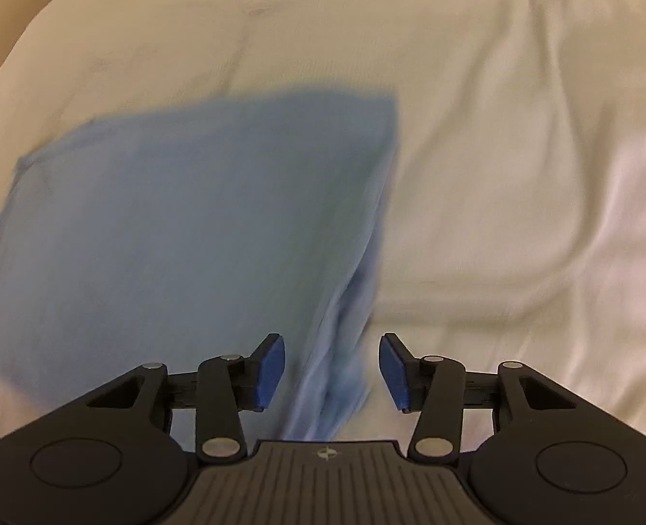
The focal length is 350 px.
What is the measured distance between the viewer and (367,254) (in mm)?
220

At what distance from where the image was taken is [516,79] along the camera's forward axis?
0.228 m

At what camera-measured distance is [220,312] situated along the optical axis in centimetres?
22.6

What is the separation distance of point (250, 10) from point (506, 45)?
27.3cm

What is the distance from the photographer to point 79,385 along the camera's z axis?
220 millimetres

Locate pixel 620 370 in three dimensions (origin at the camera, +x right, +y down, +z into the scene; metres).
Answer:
(0.182, 0.067, 0.157)

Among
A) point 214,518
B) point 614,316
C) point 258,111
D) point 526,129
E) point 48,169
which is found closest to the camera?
point 214,518

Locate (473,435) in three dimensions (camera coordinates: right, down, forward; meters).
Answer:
(0.076, 0.088, 0.157)

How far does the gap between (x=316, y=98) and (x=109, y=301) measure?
220 mm

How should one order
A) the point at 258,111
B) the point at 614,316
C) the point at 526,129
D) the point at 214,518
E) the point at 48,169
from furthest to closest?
1. the point at 48,169
2. the point at 258,111
3. the point at 526,129
4. the point at 614,316
5. the point at 214,518

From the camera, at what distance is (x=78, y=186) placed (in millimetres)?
295

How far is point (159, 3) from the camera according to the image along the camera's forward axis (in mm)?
379

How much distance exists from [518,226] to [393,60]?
0.550 ft

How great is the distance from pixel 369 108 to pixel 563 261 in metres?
0.168

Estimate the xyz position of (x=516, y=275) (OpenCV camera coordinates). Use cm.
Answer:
(11.7, 0.8, 19.6)

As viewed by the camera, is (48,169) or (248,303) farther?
(48,169)

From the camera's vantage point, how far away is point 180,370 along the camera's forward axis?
0.215 meters

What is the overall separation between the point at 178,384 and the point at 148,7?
1.791 feet

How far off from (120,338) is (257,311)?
0.112m

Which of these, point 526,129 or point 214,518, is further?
point 526,129

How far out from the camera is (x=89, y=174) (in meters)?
0.297

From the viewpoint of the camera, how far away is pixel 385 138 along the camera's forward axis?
0.231 meters
